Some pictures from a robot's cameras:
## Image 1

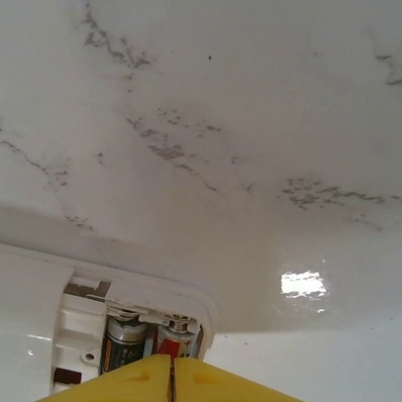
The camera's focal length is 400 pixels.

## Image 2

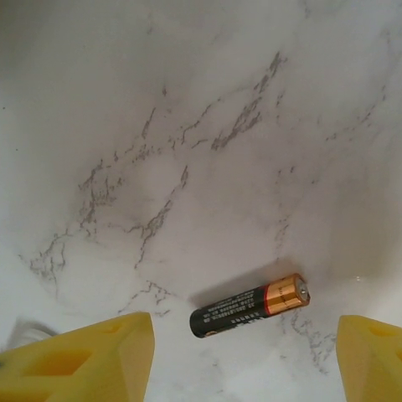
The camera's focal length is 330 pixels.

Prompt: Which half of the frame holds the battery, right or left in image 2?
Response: right

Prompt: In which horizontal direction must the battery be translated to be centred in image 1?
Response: right

